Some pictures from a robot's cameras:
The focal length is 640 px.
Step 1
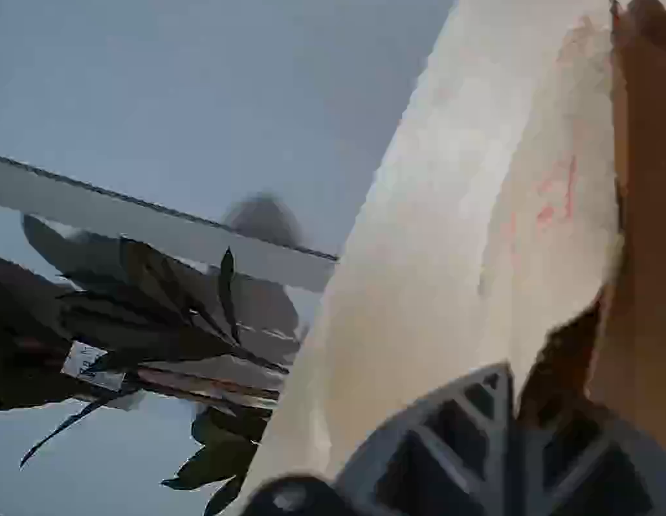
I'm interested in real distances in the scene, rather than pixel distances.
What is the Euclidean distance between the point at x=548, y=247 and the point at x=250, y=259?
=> 61.7 inches
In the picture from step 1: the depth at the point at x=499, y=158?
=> 10.8 inches
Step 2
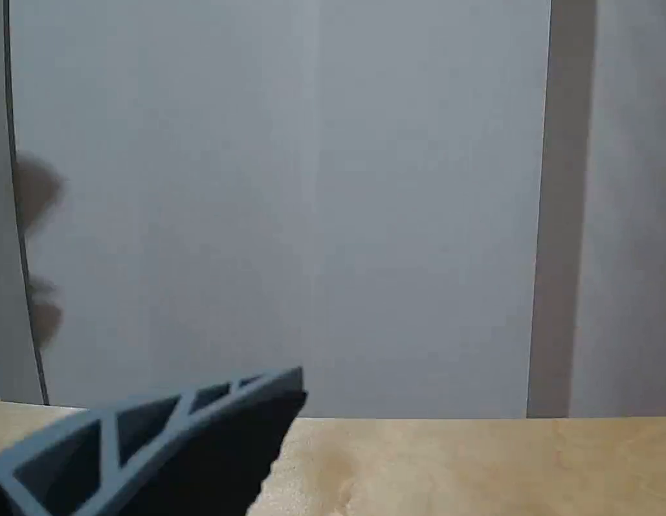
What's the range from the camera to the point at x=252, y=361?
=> 71.1 inches
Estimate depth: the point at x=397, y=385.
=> 62.4 inches
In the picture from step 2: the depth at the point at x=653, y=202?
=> 61.7 inches
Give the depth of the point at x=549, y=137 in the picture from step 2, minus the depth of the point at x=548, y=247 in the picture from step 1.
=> 56.2 inches
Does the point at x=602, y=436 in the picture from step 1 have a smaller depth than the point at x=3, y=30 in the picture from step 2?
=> yep
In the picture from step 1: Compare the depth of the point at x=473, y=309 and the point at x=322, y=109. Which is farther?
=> the point at x=322, y=109
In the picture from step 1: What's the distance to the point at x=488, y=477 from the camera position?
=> 3.4 inches
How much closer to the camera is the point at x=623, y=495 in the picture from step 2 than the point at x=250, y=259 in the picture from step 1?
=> 49.7 inches
